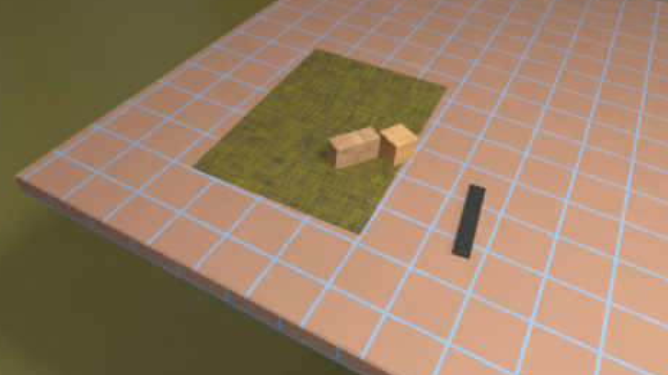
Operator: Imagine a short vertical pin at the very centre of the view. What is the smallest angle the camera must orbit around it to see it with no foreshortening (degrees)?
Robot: 44 deg
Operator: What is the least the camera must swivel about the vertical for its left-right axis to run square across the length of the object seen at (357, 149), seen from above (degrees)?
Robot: 59 deg
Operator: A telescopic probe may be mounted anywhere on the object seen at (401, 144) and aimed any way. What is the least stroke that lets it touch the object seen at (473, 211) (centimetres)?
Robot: 7.2 centimetres
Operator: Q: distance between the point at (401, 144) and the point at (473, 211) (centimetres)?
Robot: 10.8 centimetres
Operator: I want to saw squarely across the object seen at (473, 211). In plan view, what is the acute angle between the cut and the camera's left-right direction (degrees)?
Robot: 17 deg
